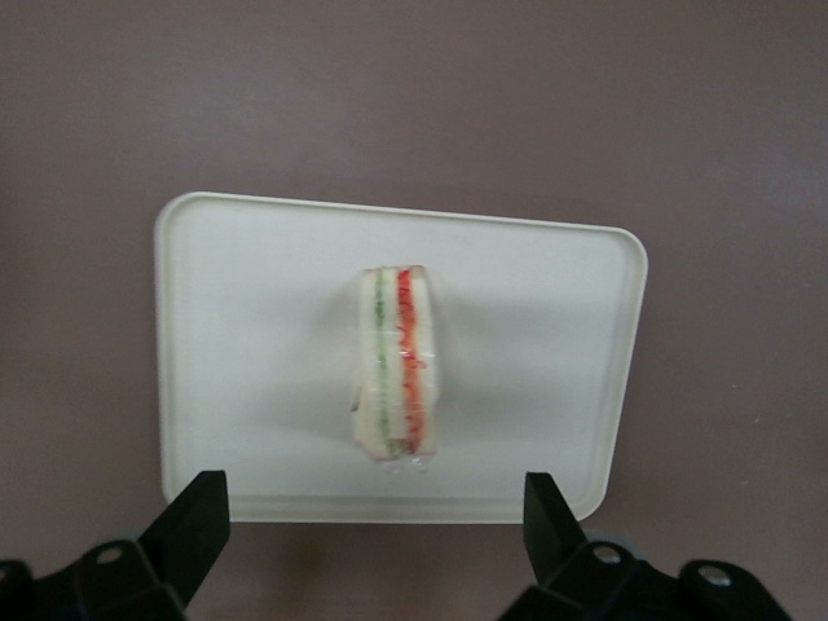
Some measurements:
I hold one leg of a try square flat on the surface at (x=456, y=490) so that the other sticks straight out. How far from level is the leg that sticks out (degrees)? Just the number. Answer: 90
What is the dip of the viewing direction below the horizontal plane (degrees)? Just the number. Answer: 77
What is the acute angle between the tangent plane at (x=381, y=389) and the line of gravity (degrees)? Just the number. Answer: 46
